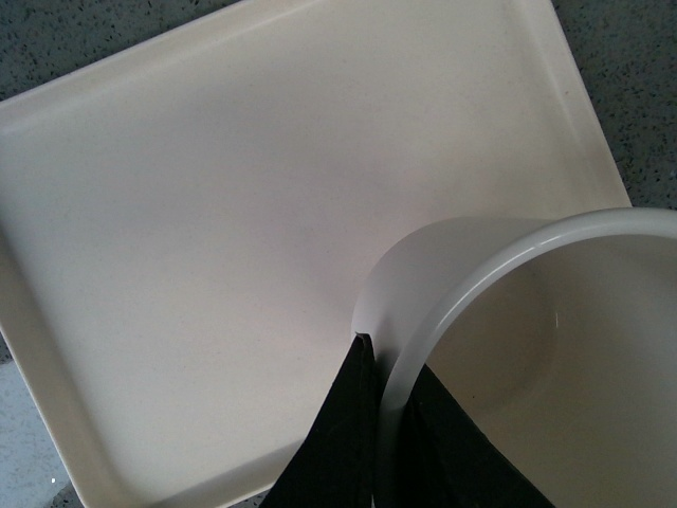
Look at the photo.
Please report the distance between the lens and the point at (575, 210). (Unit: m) The depth is 0.206 metres.
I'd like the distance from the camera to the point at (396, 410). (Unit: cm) Around 7.5 centimetres.
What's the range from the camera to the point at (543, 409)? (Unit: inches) Close to 6.0 inches.
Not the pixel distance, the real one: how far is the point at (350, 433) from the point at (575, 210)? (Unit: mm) I get 188 millimetres.
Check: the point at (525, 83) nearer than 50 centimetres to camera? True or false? True
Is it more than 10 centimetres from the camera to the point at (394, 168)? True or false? True
